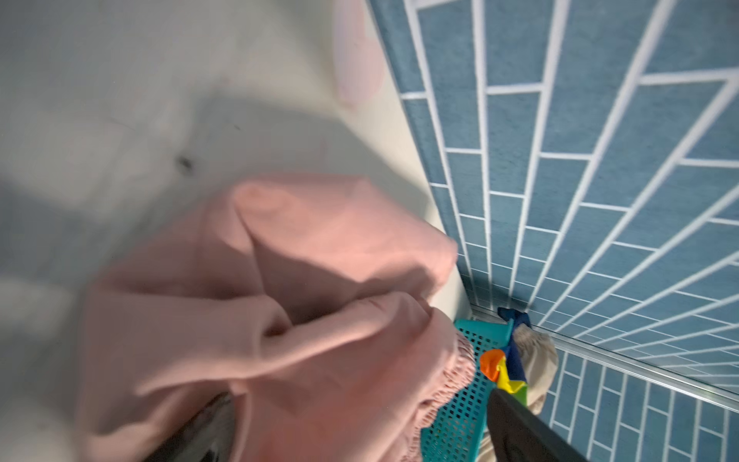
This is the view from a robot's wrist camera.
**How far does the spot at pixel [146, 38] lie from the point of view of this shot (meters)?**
0.07

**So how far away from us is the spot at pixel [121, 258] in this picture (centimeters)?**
8

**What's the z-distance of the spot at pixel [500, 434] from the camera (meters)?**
0.08

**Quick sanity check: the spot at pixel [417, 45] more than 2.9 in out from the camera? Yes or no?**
yes

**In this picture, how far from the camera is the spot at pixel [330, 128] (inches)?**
6

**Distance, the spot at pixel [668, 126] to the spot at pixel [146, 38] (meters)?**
0.27

